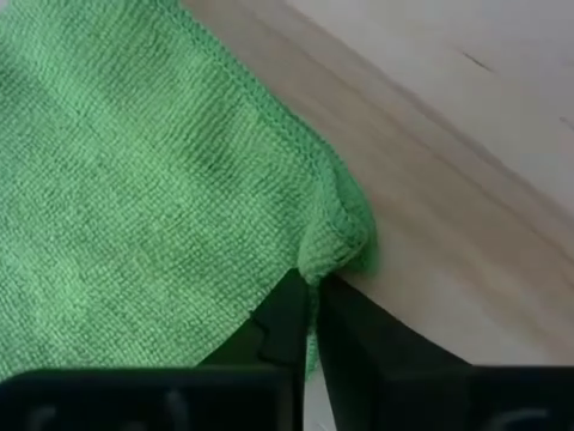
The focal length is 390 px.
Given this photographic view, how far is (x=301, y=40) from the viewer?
0.325 feet

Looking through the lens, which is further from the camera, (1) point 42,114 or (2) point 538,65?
(1) point 42,114

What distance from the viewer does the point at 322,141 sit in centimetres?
9.7

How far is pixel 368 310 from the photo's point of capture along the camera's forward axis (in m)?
0.079

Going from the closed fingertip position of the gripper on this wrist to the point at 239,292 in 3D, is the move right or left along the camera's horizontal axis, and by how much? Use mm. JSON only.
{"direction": "left", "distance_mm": 19}

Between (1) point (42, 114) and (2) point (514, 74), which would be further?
(1) point (42, 114)

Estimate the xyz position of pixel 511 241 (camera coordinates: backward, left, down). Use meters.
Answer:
(-0.088, -0.050, 0.006)

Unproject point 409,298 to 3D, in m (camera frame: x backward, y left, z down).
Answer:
(-0.090, -0.028, 0.019)

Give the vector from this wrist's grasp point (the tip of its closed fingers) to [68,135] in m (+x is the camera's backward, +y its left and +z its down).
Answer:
(-0.002, 0.071, -0.044)

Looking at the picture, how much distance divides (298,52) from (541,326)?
85 mm

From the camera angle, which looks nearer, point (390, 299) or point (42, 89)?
point (390, 299)

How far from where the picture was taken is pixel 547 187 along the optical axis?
8.8 centimetres

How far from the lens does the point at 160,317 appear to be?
103mm

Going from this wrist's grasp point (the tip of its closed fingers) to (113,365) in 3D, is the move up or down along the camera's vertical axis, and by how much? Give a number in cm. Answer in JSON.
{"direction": "down", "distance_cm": 2.1}

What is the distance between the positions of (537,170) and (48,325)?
0.431ft

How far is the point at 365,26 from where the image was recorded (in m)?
0.097

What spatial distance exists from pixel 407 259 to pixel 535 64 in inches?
2.12

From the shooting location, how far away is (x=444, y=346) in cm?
8.8

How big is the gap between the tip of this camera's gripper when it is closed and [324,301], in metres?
0.022

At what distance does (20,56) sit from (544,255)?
5.93 inches

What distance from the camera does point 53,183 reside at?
0.111 metres

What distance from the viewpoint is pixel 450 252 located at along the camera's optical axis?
3.53 inches

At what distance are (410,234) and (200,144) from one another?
5.9 centimetres

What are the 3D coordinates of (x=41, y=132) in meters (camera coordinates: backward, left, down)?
(-0.113, 0.074, -0.025)

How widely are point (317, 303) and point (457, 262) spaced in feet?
0.109
